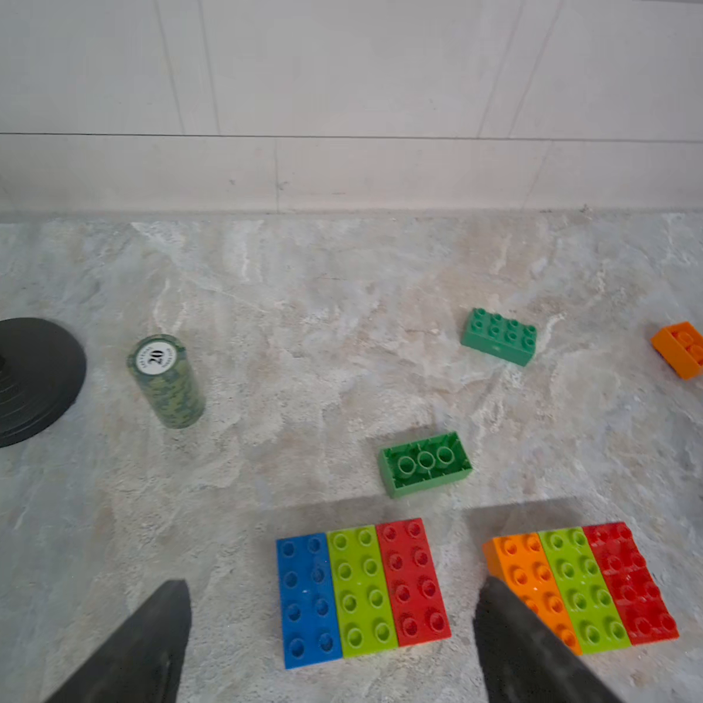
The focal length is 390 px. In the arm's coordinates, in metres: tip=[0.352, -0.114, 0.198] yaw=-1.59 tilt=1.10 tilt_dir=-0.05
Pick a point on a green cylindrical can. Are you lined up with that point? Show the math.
Green cylindrical can: at (165, 379)
Spot straight below the gripper: (313, 637)
Gap right in the picture ≈ -0.105 m
Gap up in the picture ≈ 0.135 m
Picture right, in the arm's axes = (cos(yaw), sin(yaw)) = (cos(-1.59), sin(-1.59)) = (-0.019, -1.000)
Picture up, in the arm's axes = (-sin(yaw), cos(yaw)) = (1.000, -0.019)
Move = gap right · picture right + gap up · picture up = -0.105 · (-0.019, -1.000) + 0.135 · (1.000, -0.019) = (0.137, 0.102) m
New position = tip + move = (0.352, -0.114) + (0.137, 0.102) = (0.489, -0.012) m
Distance to move = √(0.137² + 0.102²) = 0.171 m
Lined up (within 0.02 m)? 0.171 ≥ 0.02, so no
